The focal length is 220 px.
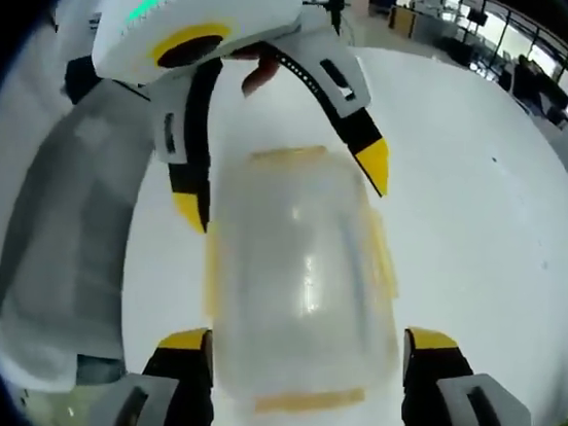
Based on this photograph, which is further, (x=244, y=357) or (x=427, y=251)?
(x=427, y=251)

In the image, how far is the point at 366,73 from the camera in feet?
1.258

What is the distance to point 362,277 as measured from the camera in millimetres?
185

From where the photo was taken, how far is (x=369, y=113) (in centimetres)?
30.2

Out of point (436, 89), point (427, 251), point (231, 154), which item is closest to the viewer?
point (427, 251)

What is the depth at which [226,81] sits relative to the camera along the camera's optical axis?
40.1cm

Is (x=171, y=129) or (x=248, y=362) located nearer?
(x=171, y=129)

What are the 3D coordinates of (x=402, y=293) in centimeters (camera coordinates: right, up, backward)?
(11.2, -7.6, -17.4)

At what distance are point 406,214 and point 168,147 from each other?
23.1cm

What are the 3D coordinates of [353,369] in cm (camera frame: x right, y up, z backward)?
(5.7, -13.5, -14.5)

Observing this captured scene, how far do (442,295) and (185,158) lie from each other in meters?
0.252

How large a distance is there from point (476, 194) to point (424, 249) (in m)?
0.142

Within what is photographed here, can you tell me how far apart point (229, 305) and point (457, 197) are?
0.978 ft

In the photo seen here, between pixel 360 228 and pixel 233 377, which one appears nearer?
pixel 233 377

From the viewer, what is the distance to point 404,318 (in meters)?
0.162

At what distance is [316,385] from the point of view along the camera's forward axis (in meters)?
0.142

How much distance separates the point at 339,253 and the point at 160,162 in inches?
11.46

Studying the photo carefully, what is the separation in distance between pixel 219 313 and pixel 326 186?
0.171 m

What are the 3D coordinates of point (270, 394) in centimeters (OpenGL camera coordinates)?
(-1.7, -15.8, -14.1)

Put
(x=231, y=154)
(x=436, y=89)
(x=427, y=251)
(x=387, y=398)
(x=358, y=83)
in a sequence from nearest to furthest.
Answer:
1. (x=358, y=83)
2. (x=387, y=398)
3. (x=427, y=251)
4. (x=231, y=154)
5. (x=436, y=89)

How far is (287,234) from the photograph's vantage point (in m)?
0.211

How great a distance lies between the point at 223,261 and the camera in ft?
0.678

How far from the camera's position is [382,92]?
339 mm
